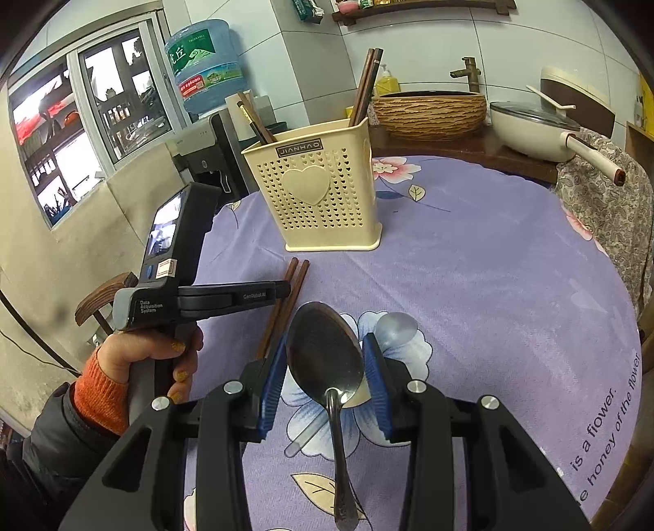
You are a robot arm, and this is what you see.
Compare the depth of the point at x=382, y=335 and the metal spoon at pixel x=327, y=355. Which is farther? the point at x=382, y=335
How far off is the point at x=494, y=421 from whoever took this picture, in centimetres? 5.1cm
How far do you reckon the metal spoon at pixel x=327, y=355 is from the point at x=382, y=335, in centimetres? 11.5cm
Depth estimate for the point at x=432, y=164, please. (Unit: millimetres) 461mm
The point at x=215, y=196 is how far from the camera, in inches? 6.8in
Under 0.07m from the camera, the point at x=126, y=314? nope
